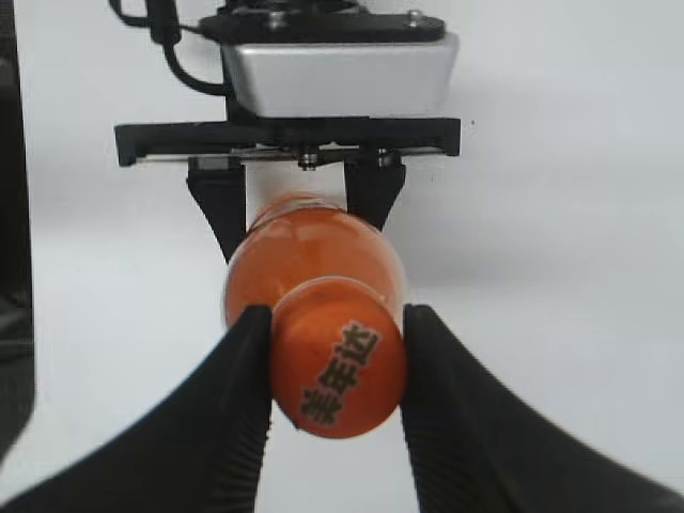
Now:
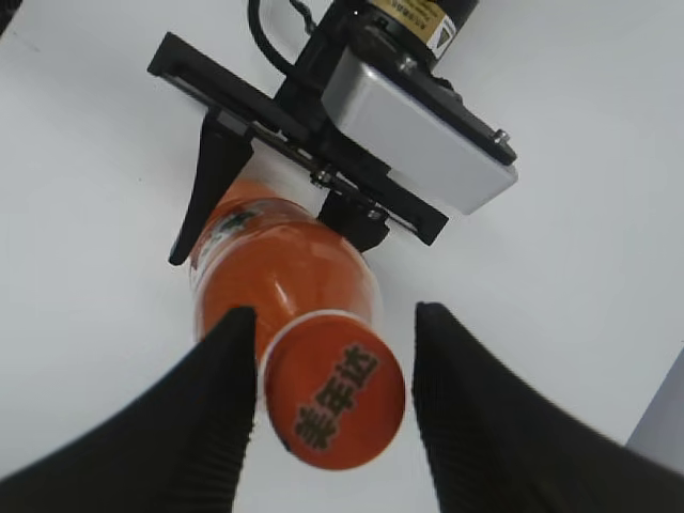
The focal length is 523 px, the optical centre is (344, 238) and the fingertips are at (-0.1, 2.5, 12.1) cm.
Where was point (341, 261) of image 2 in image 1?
[334, 235]
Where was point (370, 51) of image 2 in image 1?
[237, 31]
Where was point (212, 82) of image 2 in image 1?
[178, 141]
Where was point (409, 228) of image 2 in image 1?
[431, 151]
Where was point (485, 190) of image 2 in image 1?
[435, 77]
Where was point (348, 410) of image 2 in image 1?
[353, 387]
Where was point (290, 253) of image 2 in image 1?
[280, 245]
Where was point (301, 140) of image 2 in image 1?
[270, 140]
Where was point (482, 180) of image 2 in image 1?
[422, 68]
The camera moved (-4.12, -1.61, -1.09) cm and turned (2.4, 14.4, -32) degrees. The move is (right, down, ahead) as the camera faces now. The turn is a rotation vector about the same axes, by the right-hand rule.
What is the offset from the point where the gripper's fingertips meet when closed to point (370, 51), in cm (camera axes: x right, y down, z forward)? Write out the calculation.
Same point in image 1: (237, 31)
Lens distortion: small
Without the rotation = (237, 31) rotated by (-2.4, -14.4, 32) degrees = (231, -18)
Shift in x = 231 − 370 = -139 px
Pixels from centre = 231 − 344 = -113 px
Depth = (focal length × move right − pixels from centre × move ahead) ÷ shift = (523 × (-4.12) − (-113) × (-1.09)) ÷ (-139) = (-2154.76 − 123.17) ÷ (-139) = -2277.93 ÷ (-139) = 16.4 cm
Right of the camera = (x − centre x) × depth ÷ focal length = (370 − 344) × 16.4 ÷ 523 = 0.8 cm
Down from the camera = (y − centre y) × depth ÷ focal length = (51 − 238) × 16.4 ÷ 523 = -5.9 cm
Offset = (right, down, depth) − fingertips = (0.8, -5.9, 16.4) − (-0.1, 2.5, 12.1) = (0.9, -8.4, 4.3) cm
If I closed now, would that point be between the fingertips? no
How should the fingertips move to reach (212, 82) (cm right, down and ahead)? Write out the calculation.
Same point in image 1: (178, 141)
Lens distortion: small
Without the rotation = (178, 141) rotated by (-2.4, -14.4, 32) degrees = (110, 36)
Shift in x = 110 − 212 = -102 px
Pixels from centre = 110 − 344 = -234 px
Depth = (focal length × move right − pixels from centre × move ahead) ÷ shift = (523 × (-4.12) − (-234) × (-1.09)) ÷ (-102) = (-2154.76 − 255.06) ÷ (-102) = -2409.82 ÷ (-102) = 23.6 cm
Right of the camera = (x − centre x) × depth ÷ focal length = (212 − 344) × 23.6 ÷ 523 = -6.0 cm
Down from the camera = (y − centre y) × depth ÷ focal length = (82 − 238) × 23.6 ÷ 523 = -7.0 cm
Offset = (right, down, depth) − fingertips = (-6.0, -7.0, 23.6) − (-0.1, 2.5, 12.1) = (-5.9, -9.5, 11.5) cm
If I closed now, would that point be between the fingertips? no
